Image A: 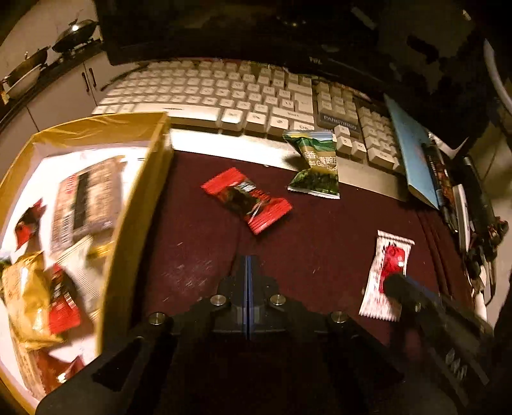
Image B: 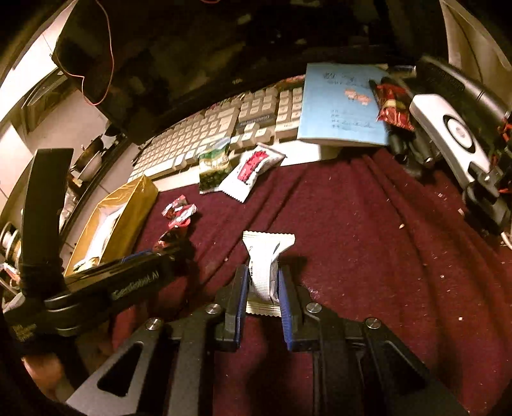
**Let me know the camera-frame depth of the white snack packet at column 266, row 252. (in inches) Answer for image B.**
Around 4.5 in

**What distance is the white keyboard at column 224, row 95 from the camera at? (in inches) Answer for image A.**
Around 7.6 in

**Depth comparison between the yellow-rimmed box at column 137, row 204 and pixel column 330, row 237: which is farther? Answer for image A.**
Pixel column 330, row 237

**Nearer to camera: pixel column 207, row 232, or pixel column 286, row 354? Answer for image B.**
Pixel column 286, row 354

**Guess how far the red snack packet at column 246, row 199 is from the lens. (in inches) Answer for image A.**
Around 5.8 in

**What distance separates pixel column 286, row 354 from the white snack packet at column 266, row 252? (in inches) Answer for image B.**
Around 2.5 in

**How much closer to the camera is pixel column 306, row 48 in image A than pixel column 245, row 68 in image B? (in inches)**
2.1 in

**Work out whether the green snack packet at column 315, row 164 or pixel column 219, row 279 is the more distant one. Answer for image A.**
The green snack packet at column 315, row 164

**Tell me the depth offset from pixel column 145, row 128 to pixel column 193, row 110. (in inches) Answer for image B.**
Around -2.0 in

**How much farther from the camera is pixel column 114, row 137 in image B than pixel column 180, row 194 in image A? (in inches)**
38.9 in

